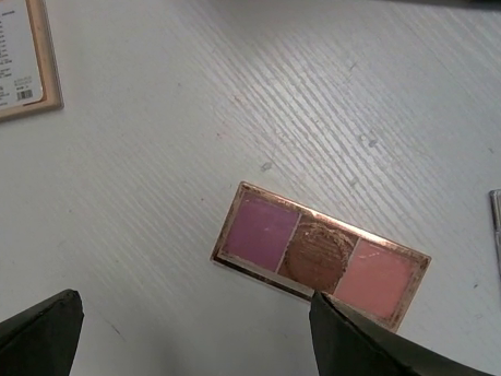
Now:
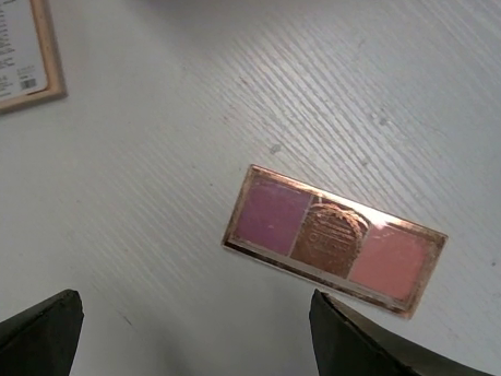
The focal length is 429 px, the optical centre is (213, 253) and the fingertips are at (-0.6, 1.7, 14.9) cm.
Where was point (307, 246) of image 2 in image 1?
[294, 263]
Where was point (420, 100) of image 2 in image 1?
[408, 123]
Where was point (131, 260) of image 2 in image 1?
[121, 271]
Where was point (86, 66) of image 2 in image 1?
[82, 78]
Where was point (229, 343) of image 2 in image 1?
[217, 356]
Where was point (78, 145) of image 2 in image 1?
[72, 156]
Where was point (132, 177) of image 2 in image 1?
[125, 189]
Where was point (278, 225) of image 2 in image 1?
[267, 242]
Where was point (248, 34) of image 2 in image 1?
[242, 53]
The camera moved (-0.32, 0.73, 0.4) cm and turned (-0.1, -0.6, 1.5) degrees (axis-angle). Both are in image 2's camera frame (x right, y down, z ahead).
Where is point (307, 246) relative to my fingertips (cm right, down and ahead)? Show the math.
Same point in image 1: (294, 263)
Lens distortion: small
Without the rotation = (294, 263) rotated by (0.1, 0.6, -1.5) degrees = (299, 260)
Shift in y = 260 − 246 = 14 px
Pixels from centre = 260 − 253 = 7 px
Depth = (focal length × move down − pixels from centre × move ahead) / shift = (429 × 0.73 − 7 × 0.4) / 14 = (313.17 − 2.8) / 14 = 310.37 / 14 = 22.2 cm
Right of the camera = (x − centre x) × depth / focal length = (307 − 213) × 22.2 / 429 = 4.9 cm
Down from the camera = (y − centre y) × depth / focal length = (246 − 253) × 22.2 / 429 = -0.4 cm
From the fingertips = (right, down, depth) − fingertips = (4.9, -0.4, 22.2) − (-0.6, 1.7, 14.9) = (5.5, -2.1, 7.3) cm
Between the fingers? no
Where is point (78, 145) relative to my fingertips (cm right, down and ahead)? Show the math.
Same point in image 1: (72, 156)
Lens distortion: small
Without the rotation = (72, 156) rotated by (0.1, 0.6, -1.5) degrees = (74, 159)
Shift in y = 159 − 145 = 14 px
Pixels from centre = 159 − 253 = -94 px
Depth = (focal length × move down − pixels from centre × move ahead) / shift = (429 × 0.73 − (-94) × 0.4) / 14 = (313.17 − (-37.6)) / 14 = 350.77 / 14 = 25.1 cm
Right of the camera = (x − centre x) × depth / focal length = (78 − 213) × 25.1 / 429 = -7.9 cm
Down from the camera = (y − centre y) × depth / focal length = (145 − 253) × 25.1 / 429 = -6.3 cm
From the fingertips = (right, down, depth) − fingertips = (-7.9, -6.3, 25.1) − (-0.6, 1.7, 14.9) = (-7.3, -8.0, 10.2) cm
Between the fingers? no
